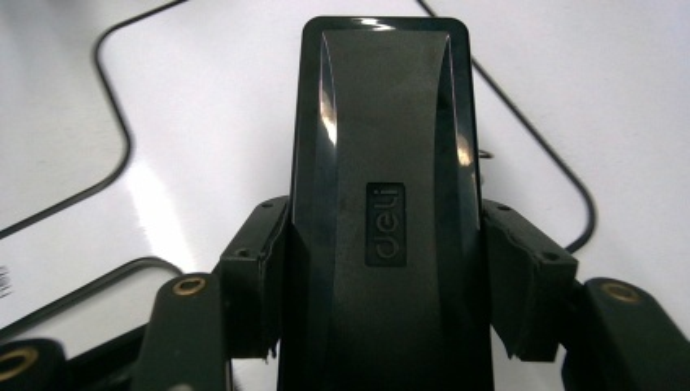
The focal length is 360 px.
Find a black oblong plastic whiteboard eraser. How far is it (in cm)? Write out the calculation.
Pixel: (379, 196)
Edge pixels: (290, 204), (479, 204)
Span in the image = 479 - 290 = 189 px
Actual span ~ 4.1 cm
Distance = focal length * actual span / span in the image = 360 * 4.1 / 189 = 7.8 cm
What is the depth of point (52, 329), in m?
0.13
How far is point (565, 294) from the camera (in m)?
0.06
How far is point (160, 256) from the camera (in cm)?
14.2
